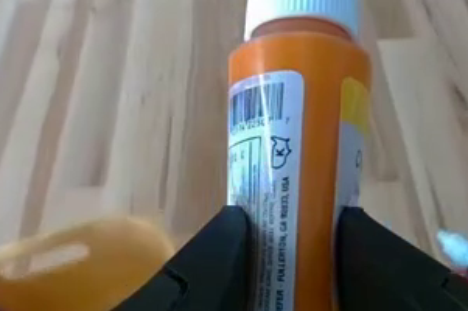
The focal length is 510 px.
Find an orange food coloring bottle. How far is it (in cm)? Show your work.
Position in the image: (299, 143)
Edges: (227, 160), (361, 160)
Apparent span = 361 - 227 = 134 px
True span ≈ 2.9 cm
Depth = focal length * true span / apparent span = 510 * 2.9 / 134 = 11.0 cm
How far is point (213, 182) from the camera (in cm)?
36.9
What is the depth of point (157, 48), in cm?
46.2
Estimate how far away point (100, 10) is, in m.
0.505
